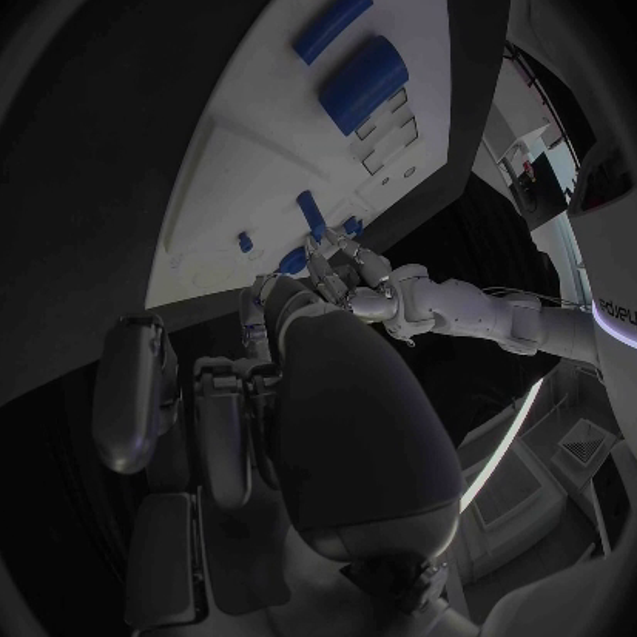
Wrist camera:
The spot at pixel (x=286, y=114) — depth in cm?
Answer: 12.2 centimeters.
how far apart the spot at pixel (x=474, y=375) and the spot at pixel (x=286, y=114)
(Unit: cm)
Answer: 136.2 centimeters.
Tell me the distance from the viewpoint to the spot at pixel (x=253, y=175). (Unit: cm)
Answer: 14.4 centimeters.
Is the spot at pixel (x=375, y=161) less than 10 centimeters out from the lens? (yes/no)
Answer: No.
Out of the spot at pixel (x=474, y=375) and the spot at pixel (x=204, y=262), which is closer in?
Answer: The spot at pixel (x=204, y=262).
